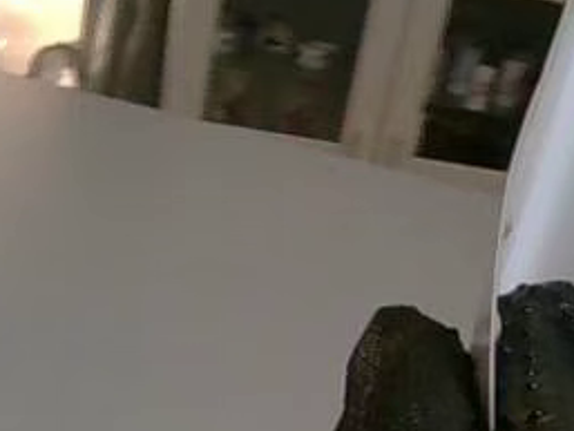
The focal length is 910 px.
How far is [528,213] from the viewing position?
0.334 ft

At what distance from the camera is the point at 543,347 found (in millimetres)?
81

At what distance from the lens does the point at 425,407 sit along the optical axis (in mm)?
71

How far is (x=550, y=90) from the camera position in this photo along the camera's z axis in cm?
10.6

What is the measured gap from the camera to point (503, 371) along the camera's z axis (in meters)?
0.078

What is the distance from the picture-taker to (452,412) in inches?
2.81

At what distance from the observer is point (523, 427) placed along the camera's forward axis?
0.071 meters
